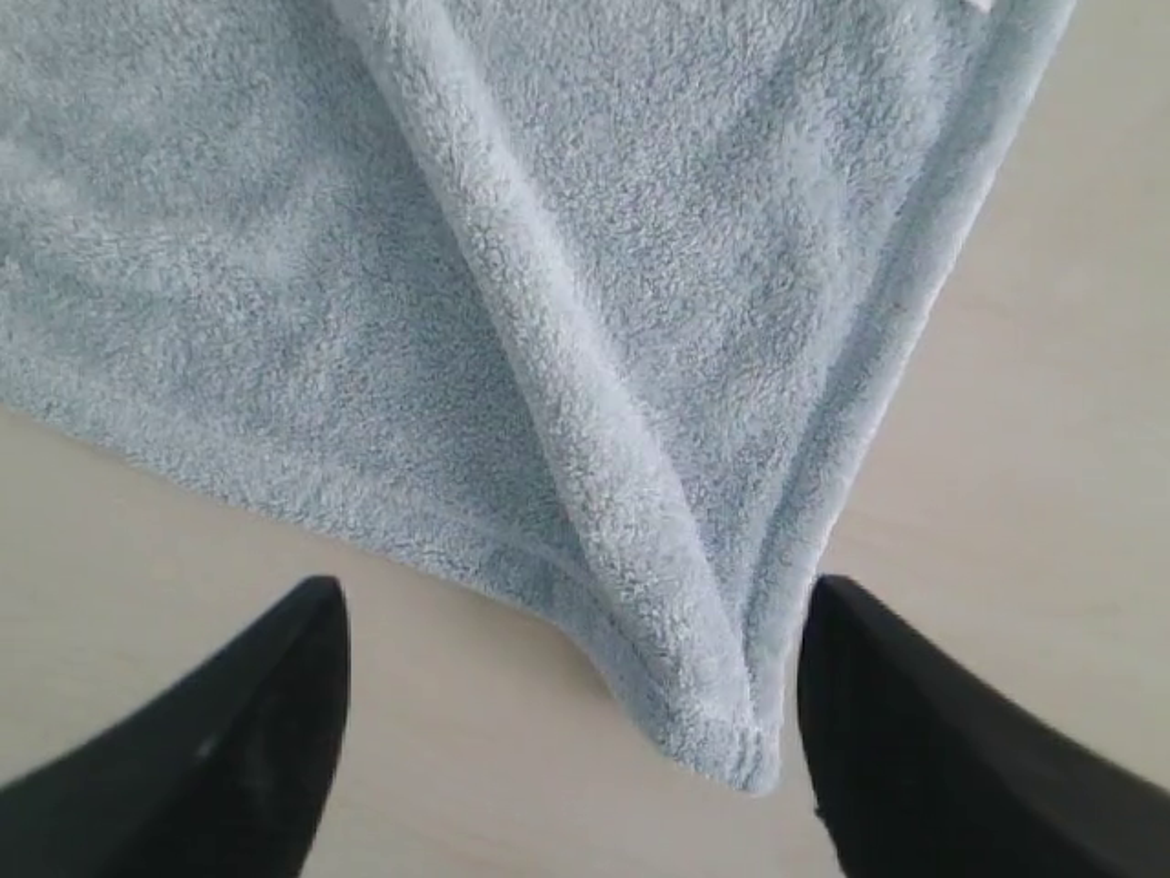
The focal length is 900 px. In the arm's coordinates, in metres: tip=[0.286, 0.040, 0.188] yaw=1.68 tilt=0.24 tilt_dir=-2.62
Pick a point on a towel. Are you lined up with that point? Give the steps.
Towel: at (525, 297)
Spot straight below the gripper: (624, 426)
Gap right in the picture ≈ -0.036 m
Gap up in the picture ≈ 0.041 m
Picture right, in the arm's axes = (cos(yaw), sin(yaw)) = (cos(1.68), sin(1.68)) = (-0.109, 0.994)
Picture up, in the arm's axes = (-sin(yaw), cos(yaw)) = (-0.994, -0.109)
Move = gap right · picture right + gap up · picture up = -0.036 · (-0.109, 0.994) + 0.041 · (-0.994, -0.109) = (-0.037, -0.040) m
New position = tip + move = (0.286, 0.040) + (-0.037, -0.040) = (0.249, 0.000) m
Length of the move = √((-0.037)² + (-0.040)²) = 0.054 m
Lined up (within 0.02 m)? 0.054 ≥ 0.02, so no
